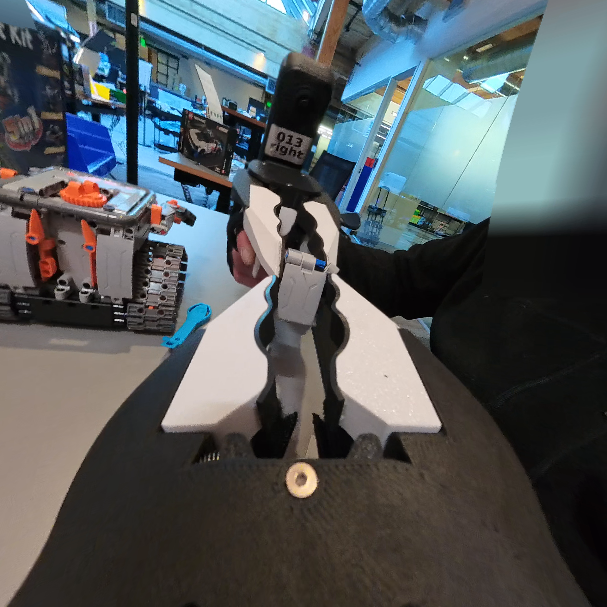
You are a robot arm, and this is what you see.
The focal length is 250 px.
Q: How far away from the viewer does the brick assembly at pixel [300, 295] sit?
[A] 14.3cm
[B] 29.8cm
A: A
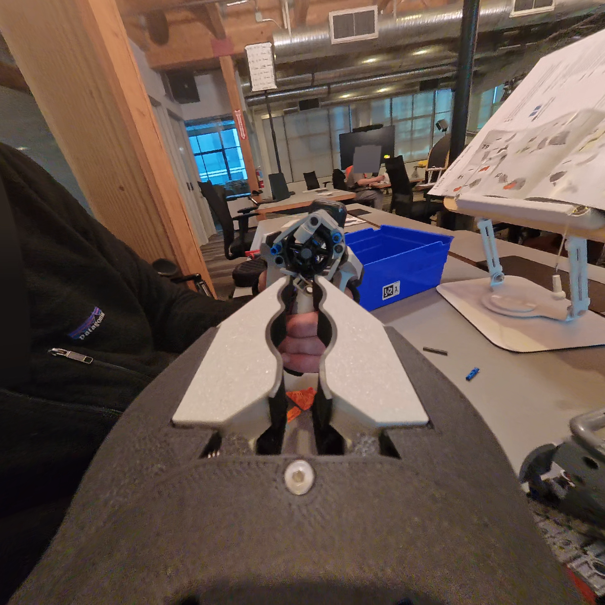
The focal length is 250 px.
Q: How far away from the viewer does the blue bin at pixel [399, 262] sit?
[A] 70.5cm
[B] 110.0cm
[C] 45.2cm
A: C
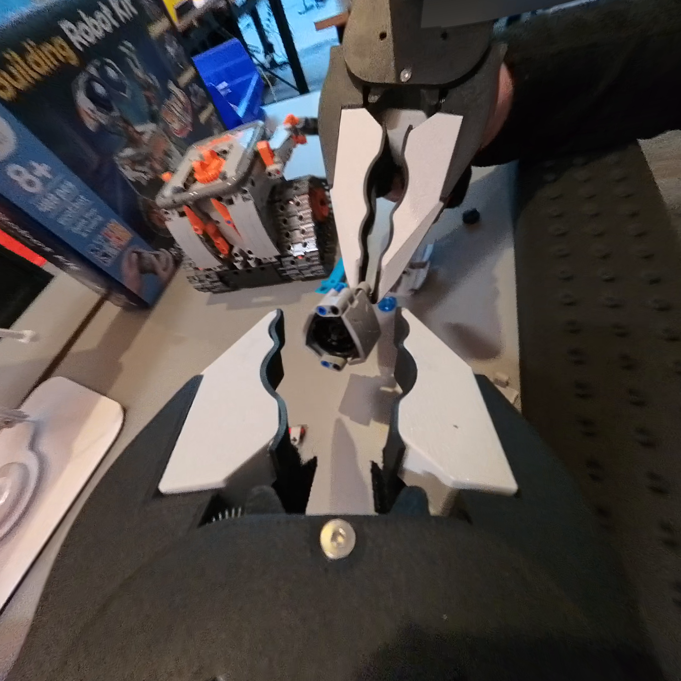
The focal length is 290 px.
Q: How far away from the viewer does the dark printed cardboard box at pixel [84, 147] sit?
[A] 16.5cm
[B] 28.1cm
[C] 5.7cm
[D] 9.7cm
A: B
